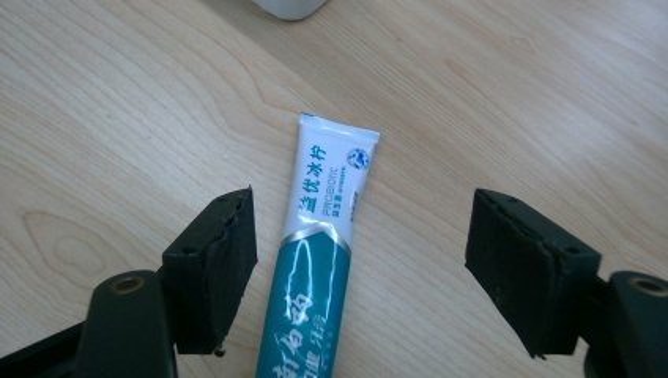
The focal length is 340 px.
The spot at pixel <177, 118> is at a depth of nineteen centimetres.
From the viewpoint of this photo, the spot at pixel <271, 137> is nineteen centimetres away.
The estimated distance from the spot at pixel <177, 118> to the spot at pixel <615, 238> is twenty-eight centimetres.
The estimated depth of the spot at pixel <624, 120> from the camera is twenty-five centimetres.
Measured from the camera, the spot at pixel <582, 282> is six centimetres away.
